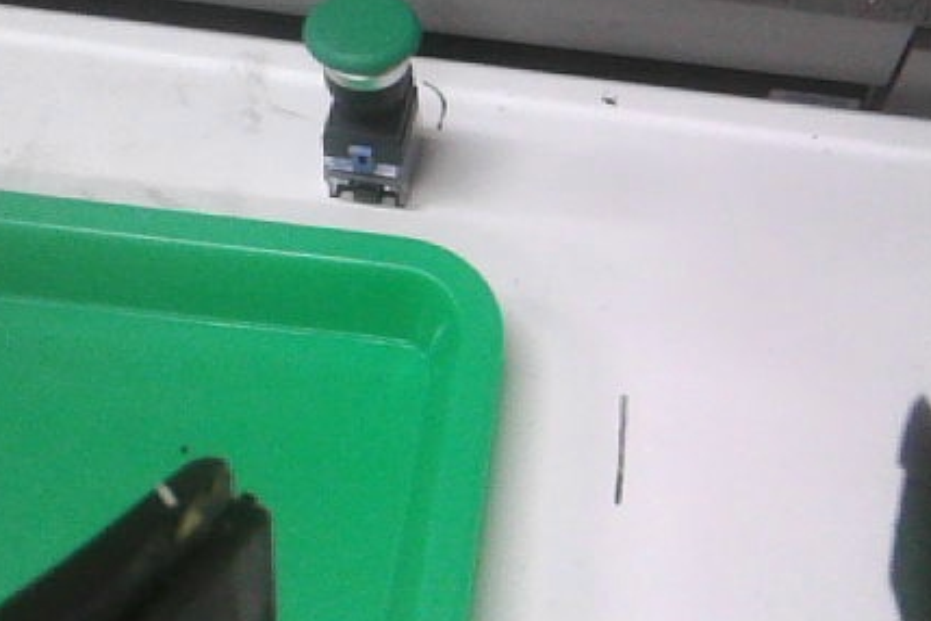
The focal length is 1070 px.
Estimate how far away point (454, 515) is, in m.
0.302
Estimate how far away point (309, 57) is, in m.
0.442
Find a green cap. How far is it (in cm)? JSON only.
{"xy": [359, 31], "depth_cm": 34.9}
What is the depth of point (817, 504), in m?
0.342
